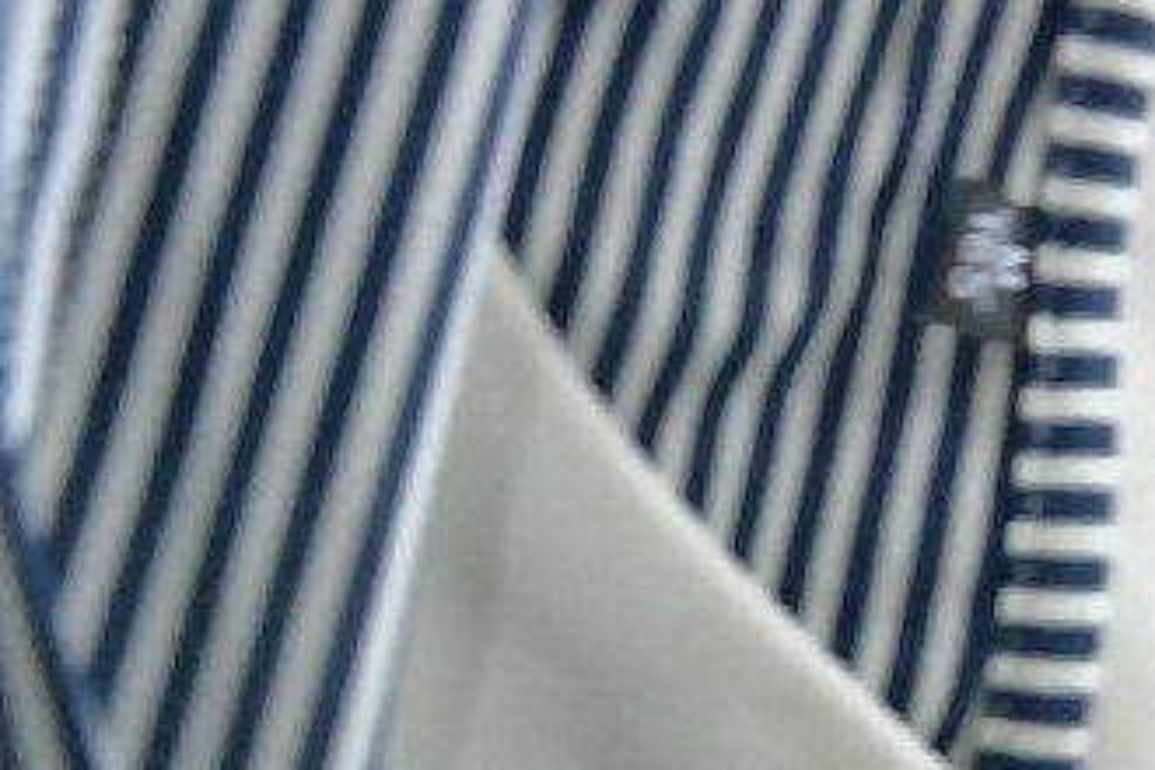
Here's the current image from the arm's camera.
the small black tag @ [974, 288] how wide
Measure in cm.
1.0 cm

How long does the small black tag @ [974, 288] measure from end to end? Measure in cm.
1.4 cm

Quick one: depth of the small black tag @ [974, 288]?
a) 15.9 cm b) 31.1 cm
a

